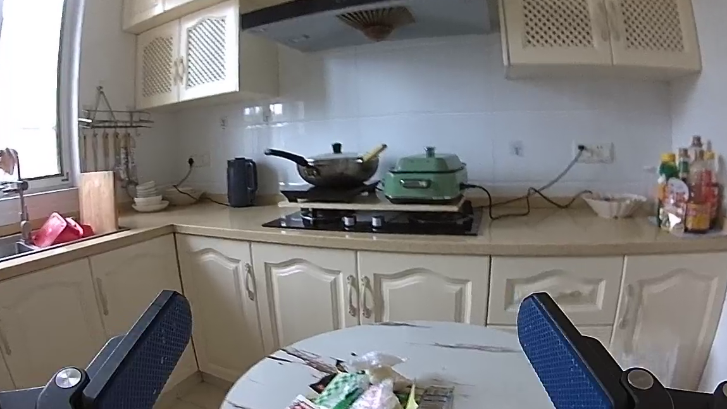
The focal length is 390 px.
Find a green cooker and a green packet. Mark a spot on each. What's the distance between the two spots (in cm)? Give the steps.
Green cooker: pixel (420, 178), depth ~ 123.9 cm
Green packet: pixel (347, 387), depth ~ 51.0 cm
Offset across the image ~ 38.1 cm
Depth offset = 123.9 - 51.0 = 72.9 cm
Total distance = sqrt(offset across the image**2 + depth offset**2) = sqrt(38.1**2 + 72.9**2) = 82.3 cm
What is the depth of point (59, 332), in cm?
97.5
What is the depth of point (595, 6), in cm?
106.3
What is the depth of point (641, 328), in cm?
90.1
